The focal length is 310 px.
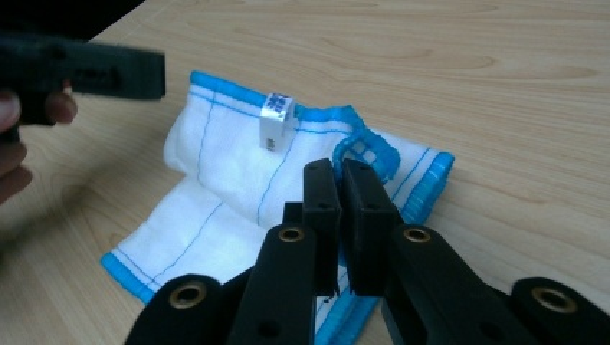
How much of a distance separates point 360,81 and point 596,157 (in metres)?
0.139

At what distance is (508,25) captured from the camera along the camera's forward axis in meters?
0.218

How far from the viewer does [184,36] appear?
0.369 meters

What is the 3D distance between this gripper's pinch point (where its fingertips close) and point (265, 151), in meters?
0.035

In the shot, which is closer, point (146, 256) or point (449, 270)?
point (449, 270)

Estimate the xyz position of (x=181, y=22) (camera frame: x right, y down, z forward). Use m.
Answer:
(-0.158, -0.193, 0.400)

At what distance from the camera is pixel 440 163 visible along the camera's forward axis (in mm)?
141

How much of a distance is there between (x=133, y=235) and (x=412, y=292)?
17.3cm

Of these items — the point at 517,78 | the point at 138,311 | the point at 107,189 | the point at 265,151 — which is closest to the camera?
the point at 265,151

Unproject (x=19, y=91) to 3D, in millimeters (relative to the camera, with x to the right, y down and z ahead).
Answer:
(-142, -40, 154)

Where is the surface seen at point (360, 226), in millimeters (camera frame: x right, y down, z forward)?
(13, 13, 75)

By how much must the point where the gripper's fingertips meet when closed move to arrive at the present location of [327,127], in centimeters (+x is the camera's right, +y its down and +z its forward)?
(0.0, -2.3, 0.3)

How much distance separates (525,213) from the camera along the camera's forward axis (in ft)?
0.454

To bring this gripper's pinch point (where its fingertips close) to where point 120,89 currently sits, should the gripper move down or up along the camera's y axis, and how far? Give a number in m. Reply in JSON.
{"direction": "up", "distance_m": 0.046}

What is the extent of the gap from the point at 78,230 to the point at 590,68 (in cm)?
33.7

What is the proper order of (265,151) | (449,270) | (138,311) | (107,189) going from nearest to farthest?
(449,270)
(265,151)
(138,311)
(107,189)

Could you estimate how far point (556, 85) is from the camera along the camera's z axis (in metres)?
0.175

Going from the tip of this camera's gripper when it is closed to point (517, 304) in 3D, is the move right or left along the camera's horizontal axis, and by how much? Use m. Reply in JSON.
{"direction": "right", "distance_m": 0.029}

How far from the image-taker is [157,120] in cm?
27.3

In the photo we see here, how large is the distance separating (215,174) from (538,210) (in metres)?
0.147

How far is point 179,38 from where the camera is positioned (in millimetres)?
373

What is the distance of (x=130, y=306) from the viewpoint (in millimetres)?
168

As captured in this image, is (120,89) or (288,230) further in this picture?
(120,89)

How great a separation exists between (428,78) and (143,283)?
212 millimetres

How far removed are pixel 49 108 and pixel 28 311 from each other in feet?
0.399

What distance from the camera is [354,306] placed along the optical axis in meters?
0.111
